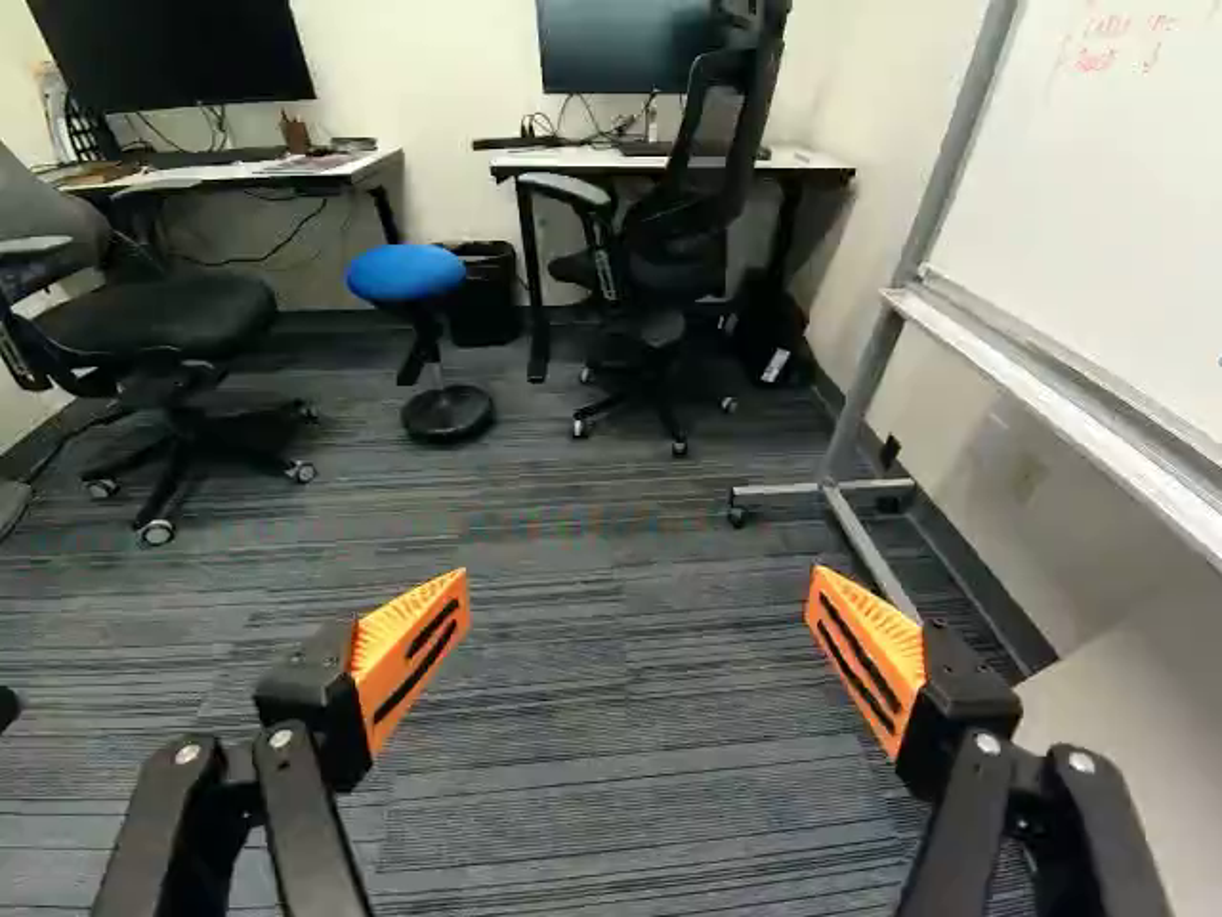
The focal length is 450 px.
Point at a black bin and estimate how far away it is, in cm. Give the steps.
Pixel: (485, 295)
Edge pixels: (482, 241), (482, 346)
Size in pixels = 346 - 241 = 105 px
Physical size ~ 46.0 cm
Depth = focal length * physical size / size in pixels = 450 * 46.0 / 105 = 197.1 cm
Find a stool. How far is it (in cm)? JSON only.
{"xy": [403, 272], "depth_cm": 122.2}
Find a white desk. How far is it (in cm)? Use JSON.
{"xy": [802, 169], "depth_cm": 154.8}
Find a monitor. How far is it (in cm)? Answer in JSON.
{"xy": [640, 48], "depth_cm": 154.1}
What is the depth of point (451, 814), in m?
0.798
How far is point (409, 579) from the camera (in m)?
1.172
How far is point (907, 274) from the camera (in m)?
0.903
